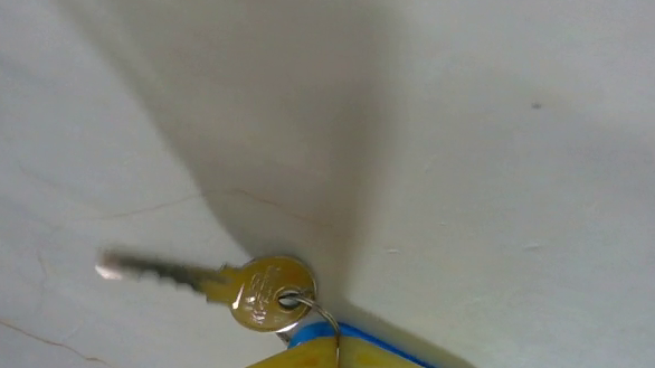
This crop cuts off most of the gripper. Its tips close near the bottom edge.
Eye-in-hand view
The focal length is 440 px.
For alignment with the blue-tagged key at (257, 293), is a left correction of the hand required? Yes or no?
Yes.
What's the distance from my viewpoint to the blue-tagged key at (257, 293) in millimetres? Number only.
94
